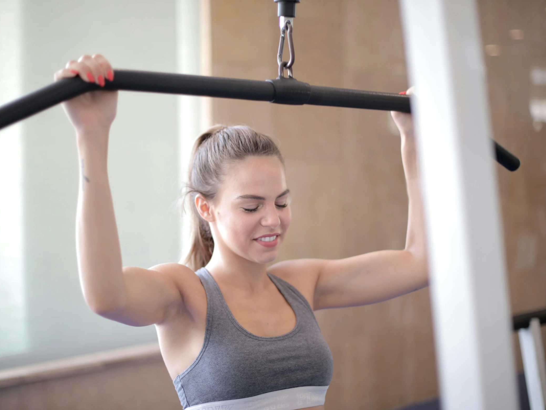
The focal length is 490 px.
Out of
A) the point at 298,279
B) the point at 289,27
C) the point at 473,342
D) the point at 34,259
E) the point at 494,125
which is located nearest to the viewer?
the point at 473,342

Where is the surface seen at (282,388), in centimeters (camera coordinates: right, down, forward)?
(2, 42, 111)

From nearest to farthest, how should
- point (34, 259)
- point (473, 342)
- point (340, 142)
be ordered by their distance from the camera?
point (473, 342) → point (34, 259) → point (340, 142)

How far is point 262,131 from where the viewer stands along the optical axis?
7.47 feet

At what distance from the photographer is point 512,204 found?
321 cm

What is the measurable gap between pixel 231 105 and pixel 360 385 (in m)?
1.65

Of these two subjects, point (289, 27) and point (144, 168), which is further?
point (144, 168)

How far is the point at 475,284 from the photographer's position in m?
0.41

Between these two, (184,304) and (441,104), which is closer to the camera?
(441,104)

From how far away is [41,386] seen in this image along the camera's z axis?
1851 mm

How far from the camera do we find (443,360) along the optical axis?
433mm

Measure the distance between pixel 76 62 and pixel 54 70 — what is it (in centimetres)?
135

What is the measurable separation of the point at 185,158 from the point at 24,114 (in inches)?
60.8

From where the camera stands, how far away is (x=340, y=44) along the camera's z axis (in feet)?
8.40

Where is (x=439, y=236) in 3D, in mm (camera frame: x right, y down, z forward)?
(148, 28, 432)

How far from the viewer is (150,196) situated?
2.17 m

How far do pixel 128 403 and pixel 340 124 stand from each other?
167cm

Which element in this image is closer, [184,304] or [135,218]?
[184,304]

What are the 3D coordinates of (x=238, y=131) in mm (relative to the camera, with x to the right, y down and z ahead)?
(-91, -192, 1277)

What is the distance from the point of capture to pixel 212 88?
0.86 meters

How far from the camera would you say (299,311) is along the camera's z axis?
1.27m

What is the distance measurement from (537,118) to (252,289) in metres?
2.89

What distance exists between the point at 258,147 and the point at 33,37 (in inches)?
49.4
